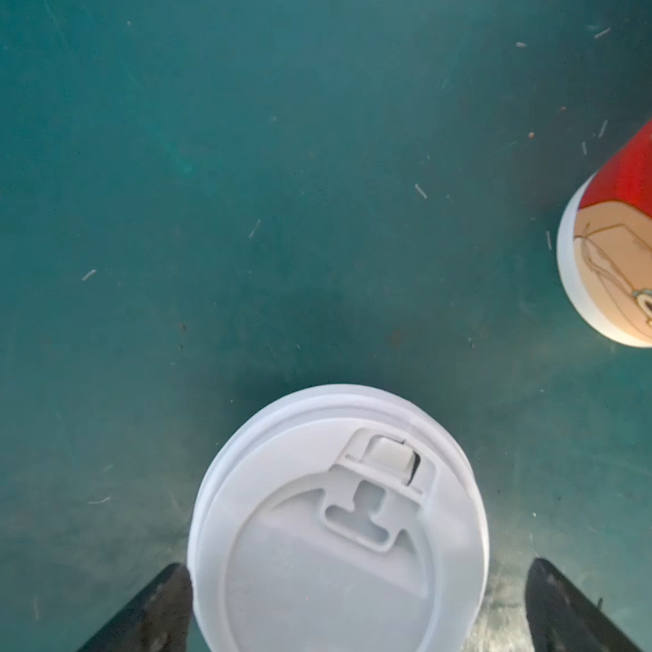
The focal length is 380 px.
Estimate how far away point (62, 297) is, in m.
0.12
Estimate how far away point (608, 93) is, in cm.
13.2
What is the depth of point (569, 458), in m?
0.12
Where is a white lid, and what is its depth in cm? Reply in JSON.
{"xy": [291, 571], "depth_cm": 10.9}
